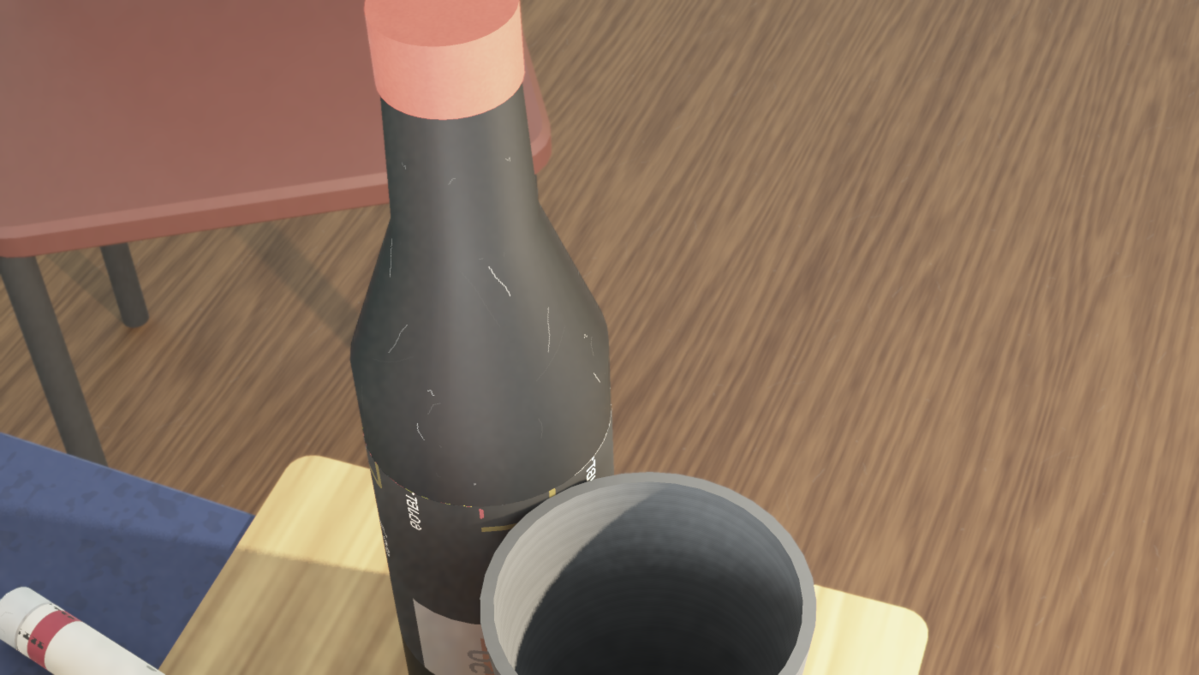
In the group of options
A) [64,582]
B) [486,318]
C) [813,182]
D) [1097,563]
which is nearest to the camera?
[486,318]

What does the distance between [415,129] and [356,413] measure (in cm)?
141.2

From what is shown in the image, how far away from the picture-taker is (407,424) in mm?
379

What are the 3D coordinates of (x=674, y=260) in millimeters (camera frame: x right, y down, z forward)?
(82, -84, 1879)

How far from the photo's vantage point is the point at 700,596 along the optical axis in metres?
0.418

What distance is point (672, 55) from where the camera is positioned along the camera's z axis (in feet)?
7.064

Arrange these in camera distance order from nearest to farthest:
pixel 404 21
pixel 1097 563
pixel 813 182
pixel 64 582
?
pixel 404 21 → pixel 64 582 → pixel 1097 563 → pixel 813 182

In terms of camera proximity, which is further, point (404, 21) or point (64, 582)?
point (64, 582)

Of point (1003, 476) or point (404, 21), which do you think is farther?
point (1003, 476)

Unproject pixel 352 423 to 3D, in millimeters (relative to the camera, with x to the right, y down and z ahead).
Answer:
(-247, 86, 1720)

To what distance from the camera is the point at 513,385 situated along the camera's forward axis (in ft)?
1.223

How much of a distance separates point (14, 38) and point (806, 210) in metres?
0.890

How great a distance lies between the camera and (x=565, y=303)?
0.377 metres

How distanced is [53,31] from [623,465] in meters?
0.656

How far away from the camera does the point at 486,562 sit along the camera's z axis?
407 mm

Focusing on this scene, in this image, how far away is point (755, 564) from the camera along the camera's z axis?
15.68 inches

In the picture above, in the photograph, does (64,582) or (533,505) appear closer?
(533,505)

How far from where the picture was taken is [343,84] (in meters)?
1.352

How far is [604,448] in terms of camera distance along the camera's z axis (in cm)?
40.8

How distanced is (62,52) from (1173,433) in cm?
108.6

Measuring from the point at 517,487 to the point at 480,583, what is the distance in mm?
35

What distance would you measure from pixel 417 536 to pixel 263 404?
4.486ft

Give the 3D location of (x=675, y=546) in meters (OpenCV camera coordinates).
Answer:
(0.018, 0.050, 0.411)
